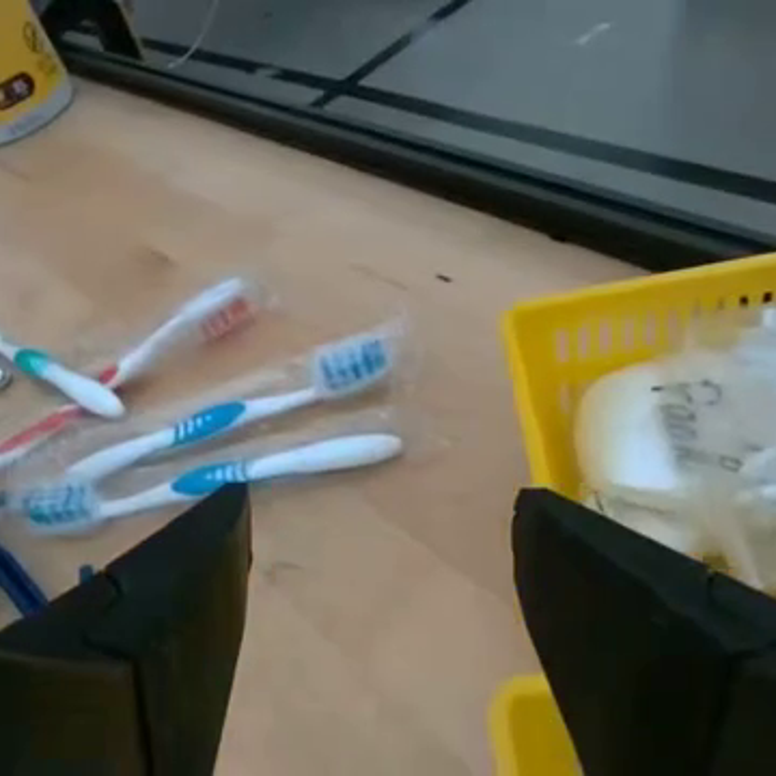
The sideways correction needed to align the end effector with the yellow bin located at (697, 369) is 11 cm right.
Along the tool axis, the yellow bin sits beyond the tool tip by 10 cm.
